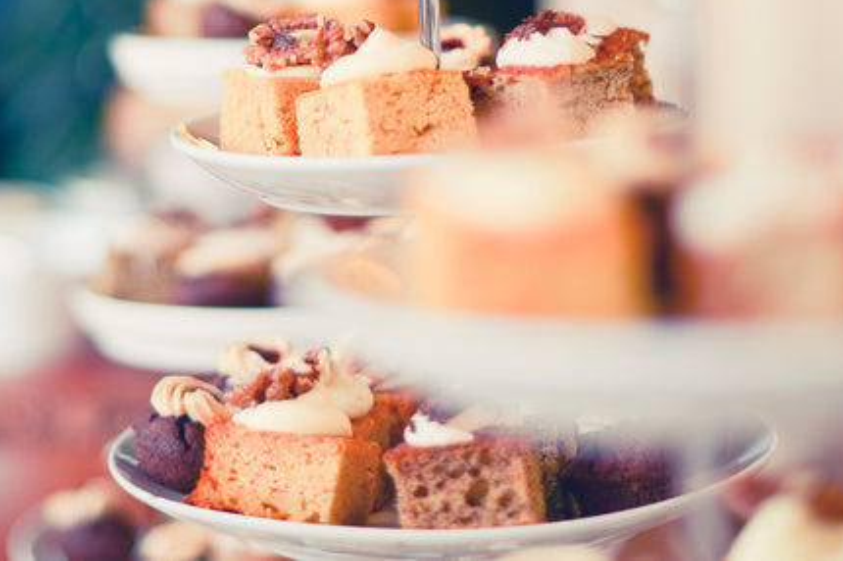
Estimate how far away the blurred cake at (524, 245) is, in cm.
66.9
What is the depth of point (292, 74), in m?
0.865
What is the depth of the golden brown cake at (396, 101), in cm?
81.4
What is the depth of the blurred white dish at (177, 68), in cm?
113.0
